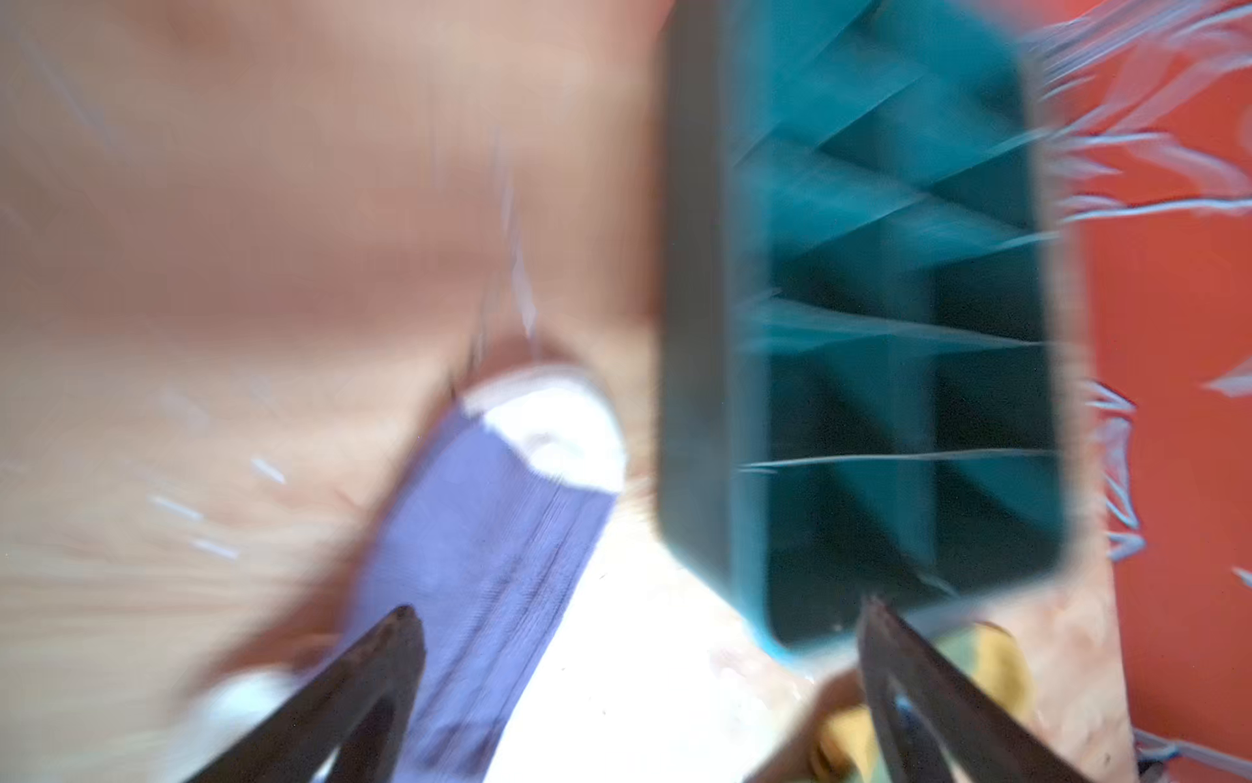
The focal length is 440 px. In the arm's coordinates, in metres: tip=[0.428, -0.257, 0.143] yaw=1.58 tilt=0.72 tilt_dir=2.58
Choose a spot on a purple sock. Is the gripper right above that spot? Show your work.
Purple sock: pixel (489, 534)
Going straight down, the gripper lands at: (523, 531)
Offset right in the picture ≈ -0.014 m
Offset up in the picture ≈ 0.000 m
Picture right, in the arm's axes = (cos(yaw), sin(yaw)) = (cos(1.58), sin(1.58)) = (-0.009, 1.000)
Picture up, in the arm's axes = (-sin(yaw), cos(yaw)) = (-1.000, -0.009)
Move = offset right × picture right + offset up × picture up = -0.014 × (-0.009, 1.000) + 0.000 × (-1.000, -0.009) = (0.000, -0.014) m
Goal = tip + move = (0.428, -0.257) + (0.000, -0.014) = (0.428, -0.271) m
Length of the move = √(0.000² + (-0.014)²) = 0.014 m
Lined up (within 0.02 m)? 0.014 < 0.02, so yes
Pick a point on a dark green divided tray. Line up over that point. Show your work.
Dark green divided tray: pixel (819, 121)
Going straight down, the gripper lands at: (523, 531)
Offset right in the picture ≈ 0.149 m
Offset up in the picture ≈ 0.201 m
Picture right, in the arm's axes = (cos(yaw), sin(yaw)) = (cos(1.58), sin(1.58)) = (-0.009, 1.000)
Picture up, in the arm's axes = (-sin(yaw), cos(yaw)) = (-1.000, -0.009)
Move = offset right × picture right + offset up × picture up = 0.149 × (-0.009, 1.000) + 0.201 × (-1.000, -0.009) = (-0.202, 0.147) m
Goal = tip + move = (0.428, -0.257) + (-0.202, 0.147) = (0.226, -0.110) m
Length of the move = √((-0.202)² + 0.147²) = 0.250 m
Lined up before the move (within 0.02 m)? 0.250 ≥ 0.02, so no
